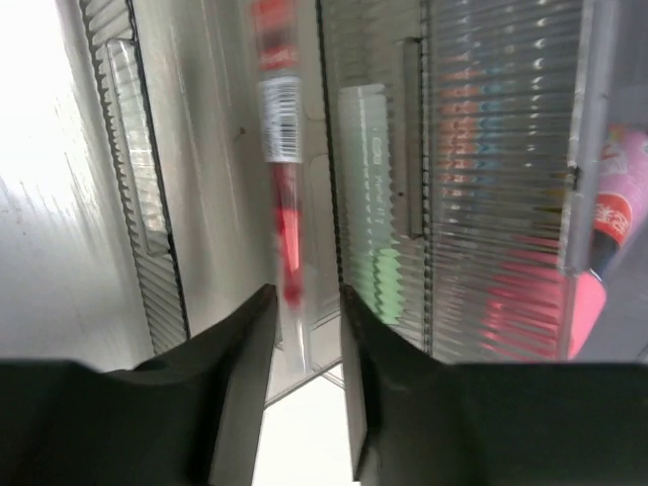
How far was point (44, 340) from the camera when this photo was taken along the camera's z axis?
0.165 meters

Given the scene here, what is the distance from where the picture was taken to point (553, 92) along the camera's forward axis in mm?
103

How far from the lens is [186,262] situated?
203mm

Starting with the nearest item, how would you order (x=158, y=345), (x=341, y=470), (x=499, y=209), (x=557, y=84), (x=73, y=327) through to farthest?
(x=557, y=84) → (x=499, y=209) → (x=73, y=327) → (x=158, y=345) → (x=341, y=470)

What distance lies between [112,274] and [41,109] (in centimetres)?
7.3

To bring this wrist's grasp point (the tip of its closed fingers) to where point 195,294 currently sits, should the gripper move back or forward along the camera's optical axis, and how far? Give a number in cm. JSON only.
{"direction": "forward", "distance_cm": 6.0}

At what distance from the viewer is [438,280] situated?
0.491 feet

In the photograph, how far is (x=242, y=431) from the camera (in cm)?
8.5

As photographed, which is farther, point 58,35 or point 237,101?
point 237,101

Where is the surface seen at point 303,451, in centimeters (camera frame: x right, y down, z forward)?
(-1.6, 14.9, 29.0)

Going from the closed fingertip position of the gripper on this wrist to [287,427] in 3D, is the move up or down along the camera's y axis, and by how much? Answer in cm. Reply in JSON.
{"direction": "down", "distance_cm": 10.8}

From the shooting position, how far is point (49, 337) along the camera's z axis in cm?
16.7

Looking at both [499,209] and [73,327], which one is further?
[73,327]

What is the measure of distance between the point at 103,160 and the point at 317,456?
0.837 ft

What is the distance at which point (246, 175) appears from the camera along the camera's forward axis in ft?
0.707

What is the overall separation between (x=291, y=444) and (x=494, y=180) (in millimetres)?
238

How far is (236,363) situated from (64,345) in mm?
134

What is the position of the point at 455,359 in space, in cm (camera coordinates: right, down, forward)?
(5.1, 4.3, 15.4)

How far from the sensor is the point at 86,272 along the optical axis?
0.564ft

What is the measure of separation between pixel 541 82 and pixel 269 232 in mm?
161

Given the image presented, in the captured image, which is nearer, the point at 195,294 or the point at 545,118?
the point at 545,118

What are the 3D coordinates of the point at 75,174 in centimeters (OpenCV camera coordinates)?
(-10.3, -3.1, 16.3)

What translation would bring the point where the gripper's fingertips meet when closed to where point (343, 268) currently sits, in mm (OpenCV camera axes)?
(16, -7, 43)

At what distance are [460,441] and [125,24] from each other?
147 millimetres

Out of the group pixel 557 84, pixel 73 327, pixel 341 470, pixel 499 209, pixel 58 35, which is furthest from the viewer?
pixel 341 470

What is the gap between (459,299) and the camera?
0.145m

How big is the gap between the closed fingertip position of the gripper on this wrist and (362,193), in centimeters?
5.0
